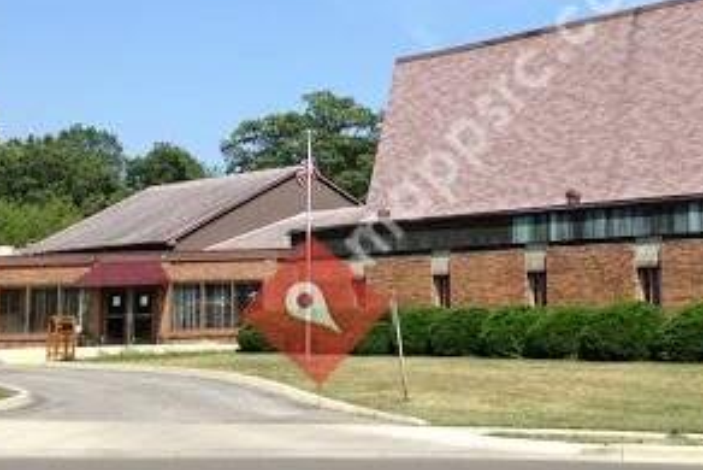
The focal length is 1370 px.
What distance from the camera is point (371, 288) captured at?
45189 mm

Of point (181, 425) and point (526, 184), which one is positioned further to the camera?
point (526, 184)

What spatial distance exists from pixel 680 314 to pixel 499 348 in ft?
18.4

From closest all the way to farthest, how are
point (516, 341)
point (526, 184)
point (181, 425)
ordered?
point (181, 425)
point (516, 341)
point (526, 184)

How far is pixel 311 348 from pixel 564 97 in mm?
12087

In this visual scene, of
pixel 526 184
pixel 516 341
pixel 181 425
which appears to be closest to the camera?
pixel 181 425

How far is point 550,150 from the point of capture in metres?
42.4

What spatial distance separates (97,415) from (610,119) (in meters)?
22.7

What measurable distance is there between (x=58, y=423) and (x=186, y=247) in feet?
120

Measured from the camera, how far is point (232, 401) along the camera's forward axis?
25.4 m

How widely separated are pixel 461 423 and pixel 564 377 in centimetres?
799

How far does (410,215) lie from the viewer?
44.6 meters

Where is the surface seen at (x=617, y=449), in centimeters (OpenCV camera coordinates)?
(318, 256, 1633)

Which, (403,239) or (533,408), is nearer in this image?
(533,408)

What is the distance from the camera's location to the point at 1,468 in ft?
53.0

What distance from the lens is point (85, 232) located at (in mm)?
65528

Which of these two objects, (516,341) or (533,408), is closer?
(533,408)

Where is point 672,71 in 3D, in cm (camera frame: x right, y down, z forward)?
(982, -499, 4114)

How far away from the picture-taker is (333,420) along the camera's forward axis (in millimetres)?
21435

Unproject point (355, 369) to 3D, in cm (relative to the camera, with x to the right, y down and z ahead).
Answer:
(10, 302, 3109)

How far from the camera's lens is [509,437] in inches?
714

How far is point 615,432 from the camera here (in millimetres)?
17984

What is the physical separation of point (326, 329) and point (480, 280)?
486 centimetres
